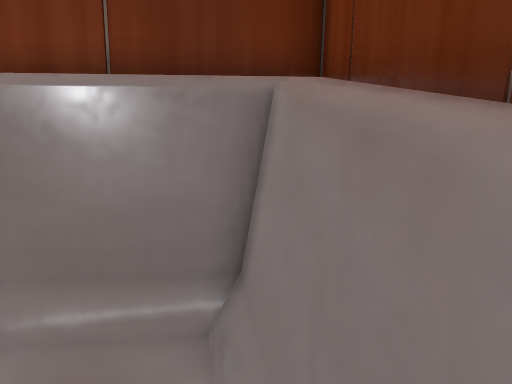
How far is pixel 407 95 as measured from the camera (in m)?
0.302

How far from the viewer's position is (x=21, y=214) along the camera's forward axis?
1.600 feet

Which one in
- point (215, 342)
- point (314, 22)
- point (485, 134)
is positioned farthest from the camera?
point (314, 22)

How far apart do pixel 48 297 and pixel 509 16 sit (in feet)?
1.499

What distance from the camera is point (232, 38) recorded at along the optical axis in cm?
56.7

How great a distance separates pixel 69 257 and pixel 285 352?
0.882 feet

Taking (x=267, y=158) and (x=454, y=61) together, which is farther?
(x=267, y=158)

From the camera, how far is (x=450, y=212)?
178 millimetres

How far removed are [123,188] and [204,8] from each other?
22.4 centimetres

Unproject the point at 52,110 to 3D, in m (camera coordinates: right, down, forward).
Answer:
(-0.202, -0.081, 0.485)

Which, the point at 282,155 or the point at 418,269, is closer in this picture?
the point at 418,269

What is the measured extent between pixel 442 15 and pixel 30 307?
17.52 inches

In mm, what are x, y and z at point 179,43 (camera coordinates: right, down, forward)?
(-87, -170, 560)

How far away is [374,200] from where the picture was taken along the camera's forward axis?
0.241 m

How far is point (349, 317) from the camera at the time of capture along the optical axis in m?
0.246

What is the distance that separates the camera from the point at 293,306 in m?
0.335

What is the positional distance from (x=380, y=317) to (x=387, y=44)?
0.267 meters

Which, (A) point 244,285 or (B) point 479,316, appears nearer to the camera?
(B) point 479,316

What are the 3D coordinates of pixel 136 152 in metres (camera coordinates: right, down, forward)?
(-0.122, -0.040, 0.501)

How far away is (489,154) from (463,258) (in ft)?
0.118

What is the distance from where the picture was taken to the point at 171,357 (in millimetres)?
465

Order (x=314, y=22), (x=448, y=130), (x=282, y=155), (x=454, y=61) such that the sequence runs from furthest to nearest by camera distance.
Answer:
1. (x=314, y=22)
2. (x=282, y=155)
3. (x=454, y=61)
4. (x=448, y=130)

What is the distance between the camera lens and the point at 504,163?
155 millimetres
